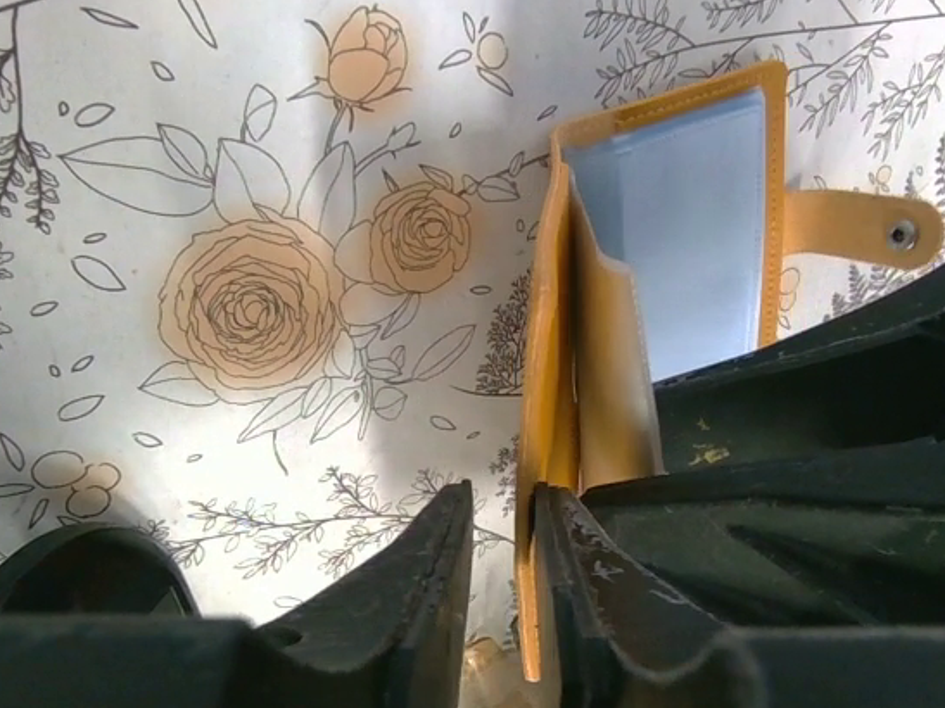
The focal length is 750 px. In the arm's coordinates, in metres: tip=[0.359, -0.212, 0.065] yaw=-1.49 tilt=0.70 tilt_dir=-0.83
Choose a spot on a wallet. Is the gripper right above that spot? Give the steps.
Wallet: pixel (672, 223)
Going straight down, the gripper lands at: (393, 403)
Gap right in the image ≈ 0.078 m
Gap up in the image ≈ 0.039 m
Image right, in the arm's axes = (cos(yaw), sin(yaw)) = (cos(-1.49), sin(-1.49)) = (0.081, -0.997)
Image up, in the arm's axes = (-sin(yaw), cos(yaw)) = (0.997, 0.081)
Move = gap right · image right + gap up · image up = 0.078 · (0.081, -0.997) + 0.039 · (0.997, 0.081) = (0.045, -0.075) m
Target = tip + move = (0.359, -0.212) + (0.045, -0.075) = (0.404, -0.287) m
Length of the move = √(0.045² + (-0.075)²) = 0.087 m
Lined up (within 0.02 m)? 0.087 ≥ 0.02, so no
